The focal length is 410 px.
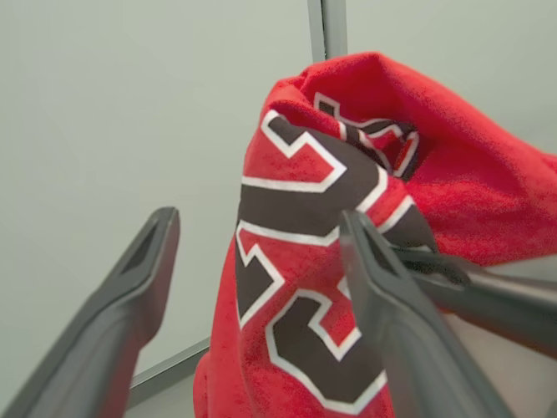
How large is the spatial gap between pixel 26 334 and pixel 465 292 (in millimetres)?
614

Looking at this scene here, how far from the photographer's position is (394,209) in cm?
11.1

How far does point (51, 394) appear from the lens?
0.056 metres

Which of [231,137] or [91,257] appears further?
[231,137]

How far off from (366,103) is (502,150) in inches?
1.67

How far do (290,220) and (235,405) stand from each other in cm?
6.8

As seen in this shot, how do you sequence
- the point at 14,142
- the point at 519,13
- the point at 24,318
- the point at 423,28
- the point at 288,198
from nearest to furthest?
the point at 288,198 < the point at 14,142 < the point at 24,318 < the point at 423,28 < the point at 519,13

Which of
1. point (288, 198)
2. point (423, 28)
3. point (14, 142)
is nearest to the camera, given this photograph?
point (288, 198)

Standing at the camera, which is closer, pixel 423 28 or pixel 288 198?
pixel 288 198

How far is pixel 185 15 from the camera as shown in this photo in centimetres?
54.7

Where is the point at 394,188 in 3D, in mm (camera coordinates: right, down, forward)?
(31, -6, 113)

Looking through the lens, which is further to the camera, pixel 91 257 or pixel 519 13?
pixel 519 13

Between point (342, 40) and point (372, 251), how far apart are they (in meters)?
0.704

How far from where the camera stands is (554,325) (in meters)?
0.096

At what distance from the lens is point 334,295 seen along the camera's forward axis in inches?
4.63

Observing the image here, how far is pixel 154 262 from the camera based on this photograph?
0.084 m

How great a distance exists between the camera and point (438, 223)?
4.73 inches

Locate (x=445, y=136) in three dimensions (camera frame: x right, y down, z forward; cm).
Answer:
(4.7, -2.0, 11.8)

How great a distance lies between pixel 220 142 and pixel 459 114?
54.9cm

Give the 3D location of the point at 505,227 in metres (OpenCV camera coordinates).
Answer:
(0.059, 0.005, 0.110)

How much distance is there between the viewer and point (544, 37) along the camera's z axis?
109.3 cm

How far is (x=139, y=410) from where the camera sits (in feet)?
2.282

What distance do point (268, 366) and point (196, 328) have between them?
0.628m
